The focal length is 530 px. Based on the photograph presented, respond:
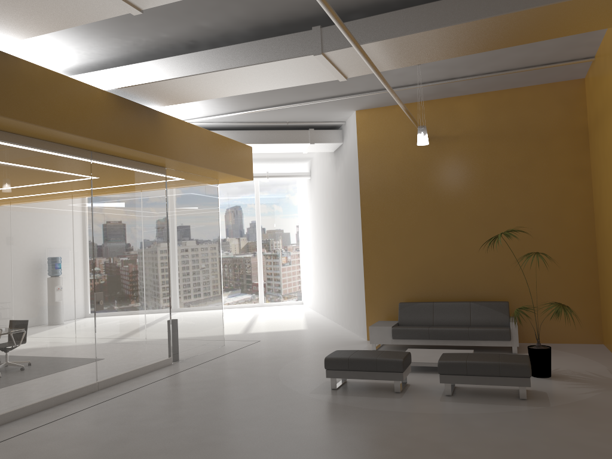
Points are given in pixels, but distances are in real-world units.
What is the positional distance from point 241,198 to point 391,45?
12.5m

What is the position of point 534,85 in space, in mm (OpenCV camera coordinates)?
(4013, -2534, 9304)

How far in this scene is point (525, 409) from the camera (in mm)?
5552

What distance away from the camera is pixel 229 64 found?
649 centimetres

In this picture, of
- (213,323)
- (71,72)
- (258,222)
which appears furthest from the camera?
(258,222)

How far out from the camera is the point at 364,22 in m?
5.89

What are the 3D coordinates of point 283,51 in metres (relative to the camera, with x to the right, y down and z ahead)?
(-0.26, -2.09, 6.24)

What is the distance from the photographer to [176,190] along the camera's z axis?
9.19 m

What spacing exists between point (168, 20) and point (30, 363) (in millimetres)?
4318

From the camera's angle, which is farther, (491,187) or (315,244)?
(315,244)

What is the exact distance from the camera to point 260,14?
6.09 meters

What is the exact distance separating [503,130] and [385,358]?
5183 mm

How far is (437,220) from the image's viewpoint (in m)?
9.84

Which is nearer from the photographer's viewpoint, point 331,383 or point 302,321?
point 331,383

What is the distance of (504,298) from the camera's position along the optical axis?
9.39 m

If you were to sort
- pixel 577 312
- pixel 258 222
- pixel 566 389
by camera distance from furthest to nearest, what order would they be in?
pixel 258 222
pixel 577 312
pixel 566 389

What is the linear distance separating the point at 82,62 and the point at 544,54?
662cm

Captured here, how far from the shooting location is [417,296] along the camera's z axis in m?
9.93

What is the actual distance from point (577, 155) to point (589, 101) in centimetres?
89

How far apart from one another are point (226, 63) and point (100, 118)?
1.82 metres

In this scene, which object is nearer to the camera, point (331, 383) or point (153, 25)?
point (153, 25)

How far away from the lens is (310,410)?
583 centimetres

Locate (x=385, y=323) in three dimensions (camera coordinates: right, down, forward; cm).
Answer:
(142, 168, 947)
